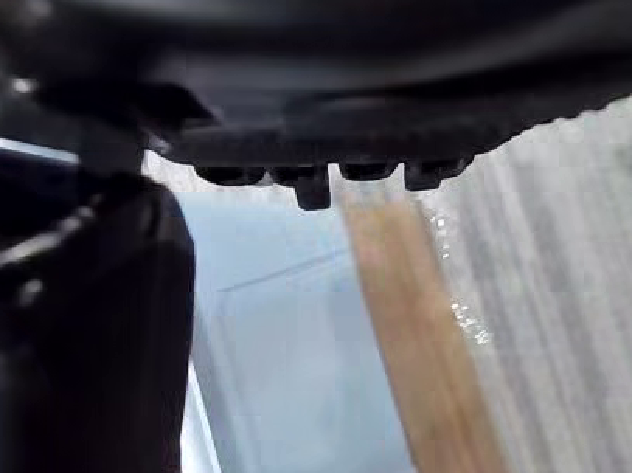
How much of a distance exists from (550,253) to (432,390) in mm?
286

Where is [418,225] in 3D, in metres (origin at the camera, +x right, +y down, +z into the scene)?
(0.188, -0.014, 0.862)

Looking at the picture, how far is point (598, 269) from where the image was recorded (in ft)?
2.184

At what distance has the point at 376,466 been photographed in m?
0.640

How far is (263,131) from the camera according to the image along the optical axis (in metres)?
0.066

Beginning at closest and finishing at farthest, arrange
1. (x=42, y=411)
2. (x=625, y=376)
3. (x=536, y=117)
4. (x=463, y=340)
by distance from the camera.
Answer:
(x=42, y=411) < (x=536, y=117) < (x=625, y=376) < (x=463, y=340)

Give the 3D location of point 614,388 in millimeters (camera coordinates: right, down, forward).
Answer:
(429, 221, 670)

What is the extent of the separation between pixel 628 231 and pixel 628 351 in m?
0.167

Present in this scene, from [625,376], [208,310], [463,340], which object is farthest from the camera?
[463,340]

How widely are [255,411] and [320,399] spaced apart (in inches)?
4.62

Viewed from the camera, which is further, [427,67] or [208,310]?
[208,310]

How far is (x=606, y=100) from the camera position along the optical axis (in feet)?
0.220

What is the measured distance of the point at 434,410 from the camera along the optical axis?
30.10 inches

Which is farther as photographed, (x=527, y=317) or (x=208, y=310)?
(x=527, y=317)

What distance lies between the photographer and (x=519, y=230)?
734 mm

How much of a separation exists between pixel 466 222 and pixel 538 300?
165 millimetres

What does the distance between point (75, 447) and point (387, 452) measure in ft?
2.289

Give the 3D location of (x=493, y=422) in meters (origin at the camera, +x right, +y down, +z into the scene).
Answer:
(0.313, 0.332, 0.809)

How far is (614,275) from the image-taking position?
25.68 inches

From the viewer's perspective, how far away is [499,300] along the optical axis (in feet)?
2.528

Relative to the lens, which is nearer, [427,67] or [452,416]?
[427,67]

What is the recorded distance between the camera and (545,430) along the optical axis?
2.445 ft

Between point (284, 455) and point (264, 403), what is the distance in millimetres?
65
